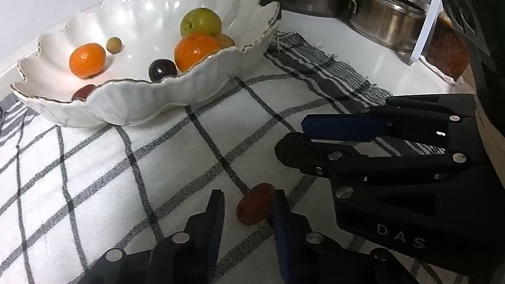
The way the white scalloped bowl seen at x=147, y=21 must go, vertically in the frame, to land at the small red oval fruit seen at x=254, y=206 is down.
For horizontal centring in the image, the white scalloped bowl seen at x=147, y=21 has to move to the right.
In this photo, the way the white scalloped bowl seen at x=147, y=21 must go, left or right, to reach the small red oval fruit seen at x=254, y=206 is right.
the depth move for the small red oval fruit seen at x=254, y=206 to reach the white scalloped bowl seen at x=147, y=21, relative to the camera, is farther
